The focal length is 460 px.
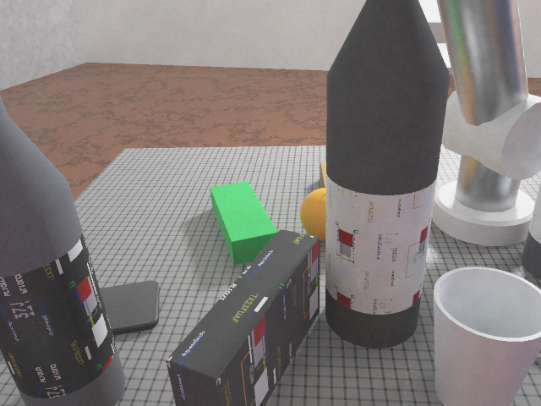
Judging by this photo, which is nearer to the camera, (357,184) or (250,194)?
(357,184)

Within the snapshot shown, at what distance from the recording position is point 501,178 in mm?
521

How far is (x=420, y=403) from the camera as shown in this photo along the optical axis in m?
0.363

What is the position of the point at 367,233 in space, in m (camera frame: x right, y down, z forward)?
(0.075, 0.024, 0.360)

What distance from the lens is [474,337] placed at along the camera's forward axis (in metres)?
0.300

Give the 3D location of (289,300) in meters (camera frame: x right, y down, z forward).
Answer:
(0.015, 0.079, 0.376)

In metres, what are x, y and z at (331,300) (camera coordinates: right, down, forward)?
(0.056, 0.089, 0.422)

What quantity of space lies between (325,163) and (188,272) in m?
0.282

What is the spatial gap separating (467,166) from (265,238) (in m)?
0.250

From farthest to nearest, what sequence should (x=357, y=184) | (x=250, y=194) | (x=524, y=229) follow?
(x=250, y=194), (x=524, y=229), (x=357, y=184)

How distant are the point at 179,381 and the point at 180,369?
0.014 meters

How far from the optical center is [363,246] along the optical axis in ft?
1.204

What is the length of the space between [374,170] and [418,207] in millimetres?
49

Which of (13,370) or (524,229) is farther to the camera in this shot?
(524,229)

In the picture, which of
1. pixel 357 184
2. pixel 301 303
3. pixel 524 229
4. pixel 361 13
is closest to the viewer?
pixel 361 13

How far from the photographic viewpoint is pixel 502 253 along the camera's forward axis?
529 mm

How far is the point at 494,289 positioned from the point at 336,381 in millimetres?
145

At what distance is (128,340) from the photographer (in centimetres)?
44.0

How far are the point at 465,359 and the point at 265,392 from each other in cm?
15.1

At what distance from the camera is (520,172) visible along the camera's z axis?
0.500 metres

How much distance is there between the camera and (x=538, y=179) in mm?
681

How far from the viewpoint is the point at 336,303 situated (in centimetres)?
41.5
